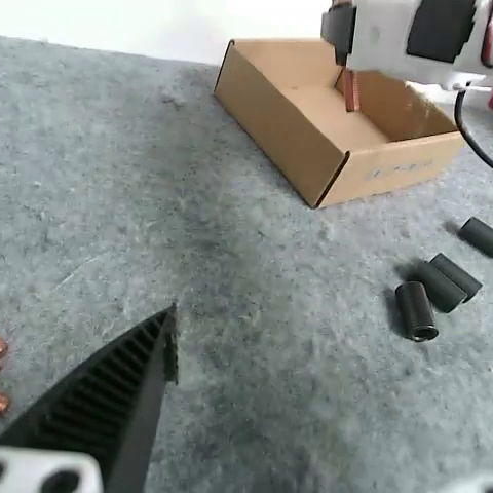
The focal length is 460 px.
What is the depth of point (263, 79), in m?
0.359
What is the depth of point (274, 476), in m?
0.208
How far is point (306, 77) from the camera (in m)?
0.465
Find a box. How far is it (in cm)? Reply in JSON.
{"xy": [329, 154], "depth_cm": 32.2}
